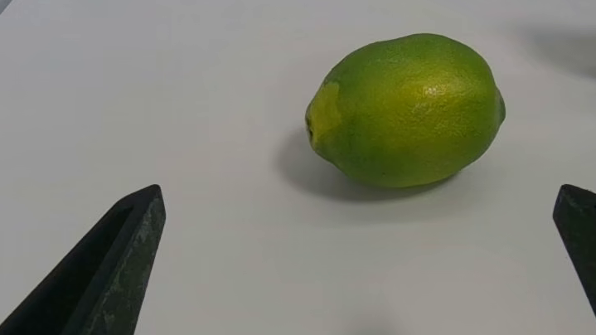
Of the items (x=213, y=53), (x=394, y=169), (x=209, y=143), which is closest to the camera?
(x=394, y=169)

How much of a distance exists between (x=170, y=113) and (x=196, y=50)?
0.072 metres

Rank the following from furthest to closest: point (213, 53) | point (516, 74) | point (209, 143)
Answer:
point (213, 53) → point (516, 74) → point (209, 143)

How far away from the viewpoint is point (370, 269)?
216mm

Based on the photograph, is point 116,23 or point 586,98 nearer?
point 586,98

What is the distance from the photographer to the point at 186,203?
0.256 meters

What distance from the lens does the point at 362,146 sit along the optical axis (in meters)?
0.218

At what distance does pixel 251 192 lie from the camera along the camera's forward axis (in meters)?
0.258

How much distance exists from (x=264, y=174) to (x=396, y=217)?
0.070 meters

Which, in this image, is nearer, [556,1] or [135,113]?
[135,113]

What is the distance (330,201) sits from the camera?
248mm

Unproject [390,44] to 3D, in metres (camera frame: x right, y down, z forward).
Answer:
(0.039, -0.051, 0.226)

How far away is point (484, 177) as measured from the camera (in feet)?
0.820

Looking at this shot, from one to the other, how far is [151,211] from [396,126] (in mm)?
122

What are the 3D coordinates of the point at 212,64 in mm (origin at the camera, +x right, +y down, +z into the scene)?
(-55, -66, 353)

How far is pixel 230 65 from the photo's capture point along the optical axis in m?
0.349

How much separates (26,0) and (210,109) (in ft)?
0.817

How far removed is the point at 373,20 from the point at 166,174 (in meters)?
0.191

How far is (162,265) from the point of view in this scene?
0.748ft

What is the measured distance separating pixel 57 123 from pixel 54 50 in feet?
0.307

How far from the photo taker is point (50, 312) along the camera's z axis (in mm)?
85

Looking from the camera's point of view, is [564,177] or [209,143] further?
[209,143]

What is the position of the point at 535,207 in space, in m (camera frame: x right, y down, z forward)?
(0.106, 0.018, 0.233)
